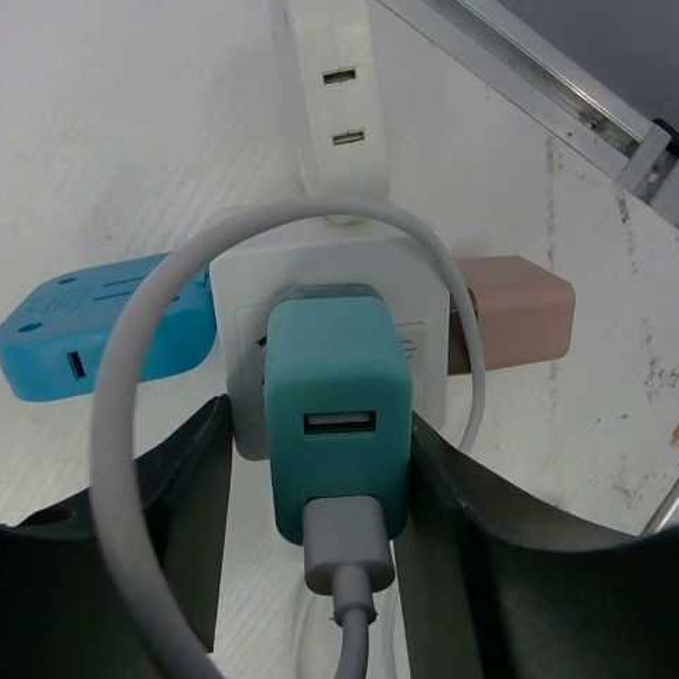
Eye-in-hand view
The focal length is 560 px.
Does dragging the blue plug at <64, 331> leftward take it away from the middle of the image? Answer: Yes.
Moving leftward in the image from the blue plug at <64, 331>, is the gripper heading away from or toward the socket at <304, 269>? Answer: Away from.
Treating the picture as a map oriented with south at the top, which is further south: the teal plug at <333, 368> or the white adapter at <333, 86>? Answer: The white adapter.
